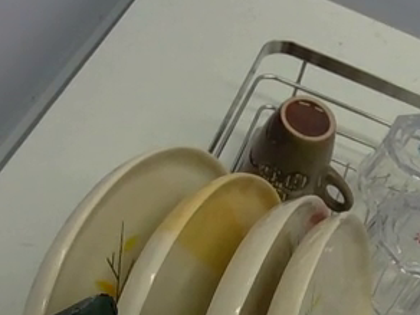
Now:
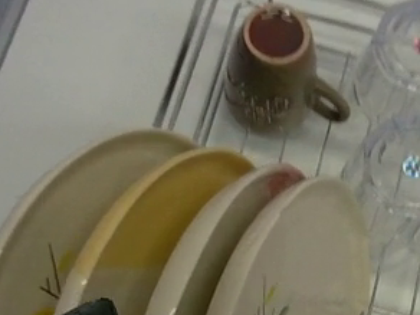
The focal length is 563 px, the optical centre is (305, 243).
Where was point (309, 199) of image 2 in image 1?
[345, 235]
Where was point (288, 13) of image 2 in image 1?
[318, 104]
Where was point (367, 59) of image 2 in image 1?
[377, 156]
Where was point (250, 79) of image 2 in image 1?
[278, 156]
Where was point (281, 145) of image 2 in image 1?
hidden
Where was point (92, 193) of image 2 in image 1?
[160, 193]
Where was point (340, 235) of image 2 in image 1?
[355, 288]
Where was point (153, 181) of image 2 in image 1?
[222, 185]
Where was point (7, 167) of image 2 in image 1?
[19, 216]
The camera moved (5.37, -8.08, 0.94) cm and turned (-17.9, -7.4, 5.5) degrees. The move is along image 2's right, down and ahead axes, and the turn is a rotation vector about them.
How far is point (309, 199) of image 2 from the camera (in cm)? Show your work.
In image 1: (345, 235)
Lens distortion: small
Without the rotation = (345, 235) rotated by (17.9, 7.4, -5.5) degrees = (414, 43)
Parallax in y = 43 - 199 = -156 px
Pixels from centre = 43 - 243 = -200 px
Depth = (focal length × move down - pixels from centre × move ahead) / parallax = (563 × (-8.08) - (-200) × 0.94) / (-156) = (-4549.04 - (-188)) / (-156) = -4361.04 / (-156) = 28.0 cm
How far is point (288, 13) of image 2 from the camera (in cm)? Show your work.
In image 1: (318, 104)
Lens distortion: small
Without the rotation = (318, 104) rotated by (17.9, 7.4, -5.5) degrees = (374, -113)
Parallax in y = -113 - 13 = -126 px
Pixels from centre = -113 - 243 = -356 px
Depth = (focal length × move down - pixels from centre × move ahead) / parallax = (563 × (-8.08) - (-356) × 0.94) / (-126) = (-4549.04 - (-334.64)) / (-126) = -4214.4 / (-126) = 33.4 cm
